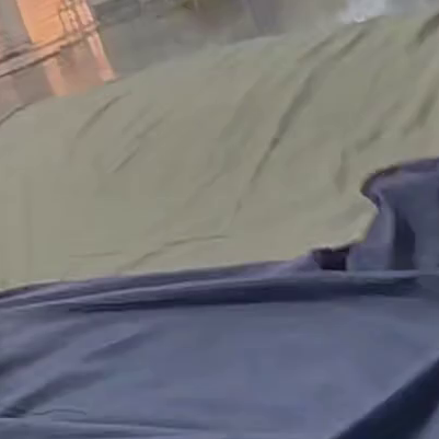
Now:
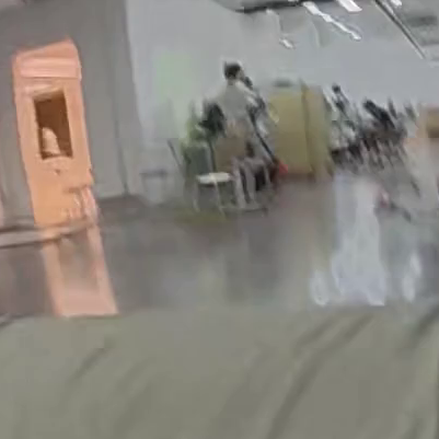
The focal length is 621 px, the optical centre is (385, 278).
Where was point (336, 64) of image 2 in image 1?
out of view
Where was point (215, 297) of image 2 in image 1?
[224, 71]
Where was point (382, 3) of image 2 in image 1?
out of view
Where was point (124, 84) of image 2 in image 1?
out of view
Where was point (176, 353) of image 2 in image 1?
[180, 89]
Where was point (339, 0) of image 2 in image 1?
out of view
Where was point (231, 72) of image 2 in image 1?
out of view
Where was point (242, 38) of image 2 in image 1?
out of view
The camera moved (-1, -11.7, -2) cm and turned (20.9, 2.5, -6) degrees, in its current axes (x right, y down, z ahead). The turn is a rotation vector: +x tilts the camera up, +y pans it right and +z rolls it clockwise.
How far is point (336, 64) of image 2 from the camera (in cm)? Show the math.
Match in image 1: out of view, so can't triangulate
Depth by eye ≈ 732.7 cm
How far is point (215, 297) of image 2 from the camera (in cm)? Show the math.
Match in image 1: (224, 71)
Lens distortion: too large to triangulate
Depth by eye ≈ 335.8 cm
